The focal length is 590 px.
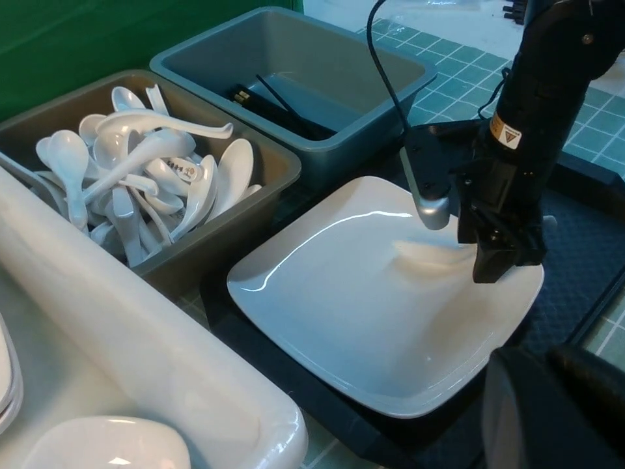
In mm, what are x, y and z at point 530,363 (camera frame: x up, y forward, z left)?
(-23, 106, -39)

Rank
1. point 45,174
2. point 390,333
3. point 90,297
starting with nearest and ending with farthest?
point 90,297 < point 390,333 < point 45,174

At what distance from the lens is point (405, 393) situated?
0.48 metres

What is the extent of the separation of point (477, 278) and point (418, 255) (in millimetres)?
76

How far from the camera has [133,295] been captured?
393 millimetres

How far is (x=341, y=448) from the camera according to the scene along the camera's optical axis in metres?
0.46

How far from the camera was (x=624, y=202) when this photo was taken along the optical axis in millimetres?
623

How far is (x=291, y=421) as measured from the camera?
329 mm

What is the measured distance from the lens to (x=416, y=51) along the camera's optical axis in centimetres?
93.6

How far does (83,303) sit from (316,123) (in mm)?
438

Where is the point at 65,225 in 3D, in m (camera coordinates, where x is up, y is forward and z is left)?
(0.007, 0.439, 0.185)

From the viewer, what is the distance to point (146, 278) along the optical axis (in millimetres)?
488

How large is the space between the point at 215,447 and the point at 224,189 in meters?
0.29

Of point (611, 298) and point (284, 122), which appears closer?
point (611, 298)

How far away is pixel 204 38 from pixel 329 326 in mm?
451

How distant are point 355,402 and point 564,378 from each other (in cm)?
38.7

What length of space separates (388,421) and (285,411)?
16.3 centimetres

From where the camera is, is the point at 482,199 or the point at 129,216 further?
the point at 129,216

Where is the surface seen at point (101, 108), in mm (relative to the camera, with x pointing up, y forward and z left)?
(150, 701, 251)

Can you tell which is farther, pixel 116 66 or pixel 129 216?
pixel 116 66

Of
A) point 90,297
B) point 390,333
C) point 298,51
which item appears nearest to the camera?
point 90,297

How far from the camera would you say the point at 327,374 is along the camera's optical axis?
49.4 centimetres

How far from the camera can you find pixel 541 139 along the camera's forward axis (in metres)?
0.43
